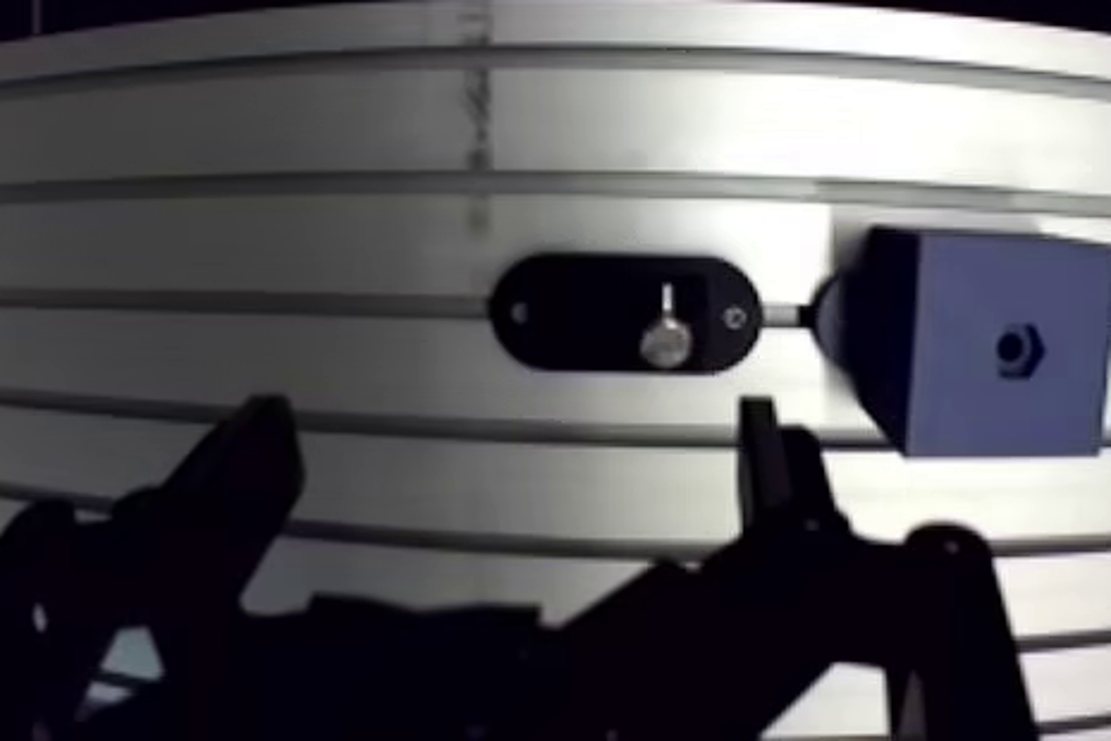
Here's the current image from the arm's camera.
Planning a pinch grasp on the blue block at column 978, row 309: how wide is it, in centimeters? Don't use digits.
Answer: seven centimetres
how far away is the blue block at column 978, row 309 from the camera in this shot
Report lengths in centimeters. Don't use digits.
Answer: twenty-nine centimetres
